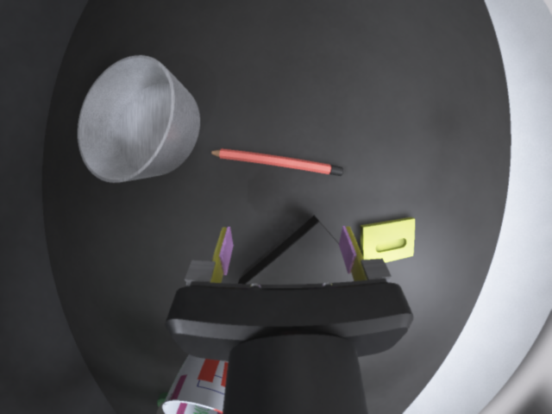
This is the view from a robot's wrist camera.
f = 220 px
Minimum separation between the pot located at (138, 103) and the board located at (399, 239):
0.187 metres
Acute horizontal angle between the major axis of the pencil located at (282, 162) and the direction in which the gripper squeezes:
9 degrees
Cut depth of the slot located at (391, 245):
0.006 metres
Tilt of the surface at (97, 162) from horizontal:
88 degrees
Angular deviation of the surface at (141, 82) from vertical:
3 degrees
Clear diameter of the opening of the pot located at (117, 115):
0.104 metres
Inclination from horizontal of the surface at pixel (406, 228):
0 degrees
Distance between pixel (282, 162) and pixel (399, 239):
0.154 metres
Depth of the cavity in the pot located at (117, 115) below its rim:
0.060 metres
